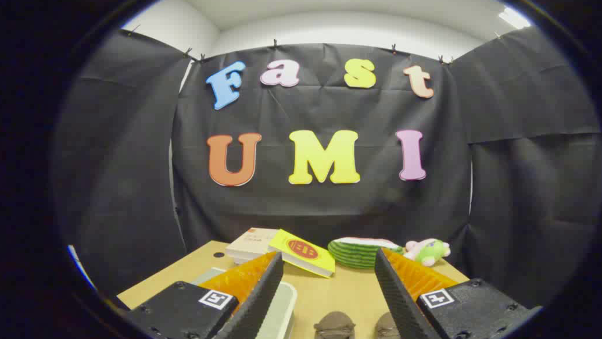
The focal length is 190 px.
What distance separates the beige book at (x=250, y=243) from the camera? Report lengths in centimetres.
~69.4 centimeters
What distance separates the wooden table at (x=328, y=293) from the camera? Report lengths in centimetres.
~49.4 centimeters
What distance separates the green striped watermelon-shaped cushion at (x=360, y=252) from the camera? Report lengths in centimetres.
~62.5 centimeters
What distance separates the yellow book at (x=305, y=252) from the camera? Report lengths in centimetres.
~67.5 centimeters
What distance separates the spot at (x=212, y=56) from the camera? Report lengths in centimetres.
~123.3 centimeters
What distance separates the spot at (x=458, y=102) from the camera? Report lengths in centimetres.
~93.3 centimeters
how far is the beige book at (x=250, y=243) from the yellow book at (x=305, y=252) in real life
Report lengths in centimetres.
~22.5 centimeters
Figure out whether the spot at (x=234, y=254) or the spot at (x=461, y=189) is nearer the camera.
The spot at (x=234, y=254)
